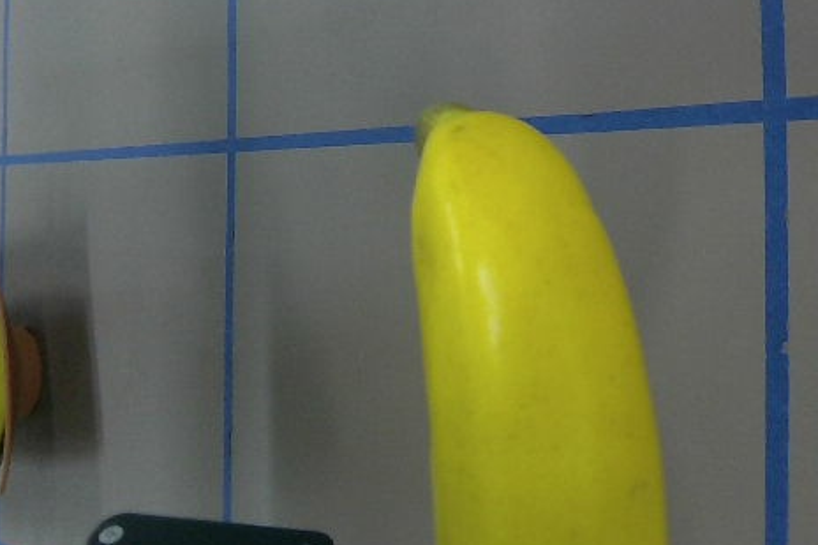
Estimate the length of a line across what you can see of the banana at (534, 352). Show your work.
Physical size ≈ 3.7 cm
Opposite edges: (425, 362), (639, 344)
Size in pixels = √((639 − 425)² + (362 − 344)²) = 215 px
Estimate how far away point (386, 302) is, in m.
0.502
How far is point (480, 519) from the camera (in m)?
0.127
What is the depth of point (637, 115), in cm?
40.0
